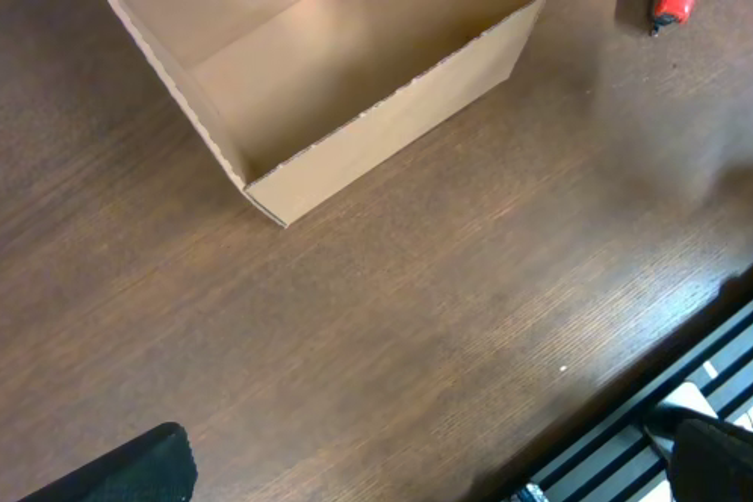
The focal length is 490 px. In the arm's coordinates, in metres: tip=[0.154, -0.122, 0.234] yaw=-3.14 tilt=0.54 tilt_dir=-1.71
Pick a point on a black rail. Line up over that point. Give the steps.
Black rail: pixel (740, 363)
Going straight down, the gripper lands at: (407, 347)
Error right in the picture ≈ 0.236 m
Error up in the picture ≈ -0.009 m
Picture right, in the arm's axes = (cos(yaw), sin(yaw)) = (cos(-3.14), sin(-3.14)) = (-1.000, -0.002)
Picture up, in the arm's axes = (-sin(yaw), cos(yaw)) = (0.002, -1.000)
Move = error right * picture right + error up * picture up = 0.236 * (-1.000, -0.002) + (-0.009) * (0.002, -1.000) = (-0.236, 0.009) m
Target = tip + move = (0.154, -0.122) + (-0.236, 0.009) = (-0.082, -0.113) m
Length of the move = sqrt((-0.236)^2 + 0.009^2) = 0.236 m
Lined up to begin with (within 0.02 m)? 0.236 >= 0.02, so no
